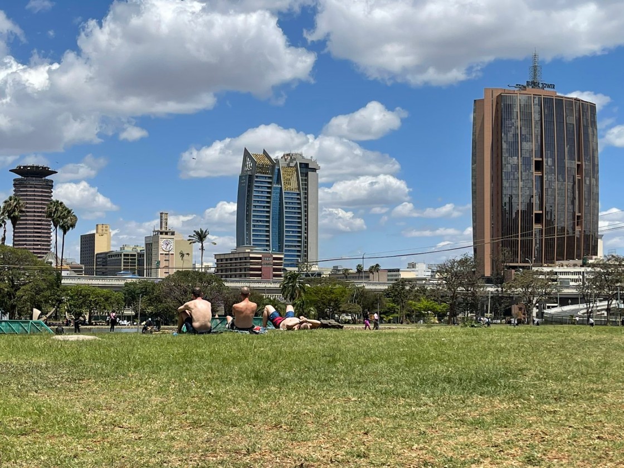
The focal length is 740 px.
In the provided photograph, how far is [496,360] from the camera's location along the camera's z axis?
17.4 m

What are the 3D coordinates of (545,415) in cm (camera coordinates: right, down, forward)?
(357, 277, 1136)

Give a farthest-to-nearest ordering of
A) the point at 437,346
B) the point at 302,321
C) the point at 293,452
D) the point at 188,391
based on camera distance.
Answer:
the point at 302,321
the point at 437,346
the point at 188,391
the point at 293,452

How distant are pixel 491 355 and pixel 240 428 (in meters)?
9.89

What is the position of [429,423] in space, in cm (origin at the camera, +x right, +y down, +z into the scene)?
(172, 277, 1083)

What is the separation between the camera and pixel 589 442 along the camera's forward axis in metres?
9.71

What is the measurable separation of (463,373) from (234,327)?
14.3m

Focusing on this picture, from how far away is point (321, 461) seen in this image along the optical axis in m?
8.92

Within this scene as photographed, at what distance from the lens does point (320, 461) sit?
29.3 ft

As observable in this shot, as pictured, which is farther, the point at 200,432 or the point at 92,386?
the point at 92,386

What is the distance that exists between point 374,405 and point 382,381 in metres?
2.22

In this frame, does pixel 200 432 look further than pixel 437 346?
No

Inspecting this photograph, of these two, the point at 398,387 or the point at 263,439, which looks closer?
the point at 263,439

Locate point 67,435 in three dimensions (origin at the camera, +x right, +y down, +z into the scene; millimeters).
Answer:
(-3285, 2716, 9984)

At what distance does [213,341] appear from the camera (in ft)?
70.9

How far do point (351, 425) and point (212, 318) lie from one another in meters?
20.4

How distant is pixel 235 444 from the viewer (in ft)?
31.6

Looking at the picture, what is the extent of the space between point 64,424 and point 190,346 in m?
9.34

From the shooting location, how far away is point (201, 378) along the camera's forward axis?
47.1ft

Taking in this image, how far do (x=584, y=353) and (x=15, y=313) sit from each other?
72.0 meters

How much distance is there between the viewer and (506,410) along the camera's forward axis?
11.7 m

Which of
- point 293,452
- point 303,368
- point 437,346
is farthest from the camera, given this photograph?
point 437,346

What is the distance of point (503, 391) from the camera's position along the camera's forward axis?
13273 millimetres
